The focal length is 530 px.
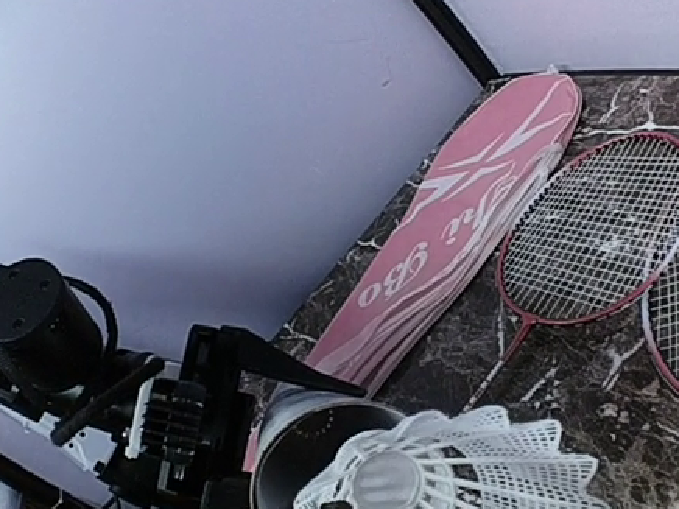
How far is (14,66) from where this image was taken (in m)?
0.585

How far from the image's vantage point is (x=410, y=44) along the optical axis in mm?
809

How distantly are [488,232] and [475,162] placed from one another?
15.4 cm

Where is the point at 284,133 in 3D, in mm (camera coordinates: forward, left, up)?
(757, 79, 176)

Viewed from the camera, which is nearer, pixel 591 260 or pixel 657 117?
pixel 591 260

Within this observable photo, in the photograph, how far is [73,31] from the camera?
1.995ft

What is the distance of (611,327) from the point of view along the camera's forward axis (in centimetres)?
39.4

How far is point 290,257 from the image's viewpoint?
80.1cm

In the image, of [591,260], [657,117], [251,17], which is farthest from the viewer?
[251,17]

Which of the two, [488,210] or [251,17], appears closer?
[488,210]

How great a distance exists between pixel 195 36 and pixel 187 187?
212 mm

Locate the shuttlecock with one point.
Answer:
[469,508]

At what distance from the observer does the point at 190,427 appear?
201mm

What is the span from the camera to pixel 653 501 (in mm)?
280

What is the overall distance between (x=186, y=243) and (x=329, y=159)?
24.6 cm

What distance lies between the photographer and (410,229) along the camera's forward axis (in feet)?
2.241

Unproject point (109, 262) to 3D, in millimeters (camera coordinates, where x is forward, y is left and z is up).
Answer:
(693, 318, -11)

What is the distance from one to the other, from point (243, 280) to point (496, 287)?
394 millimetres
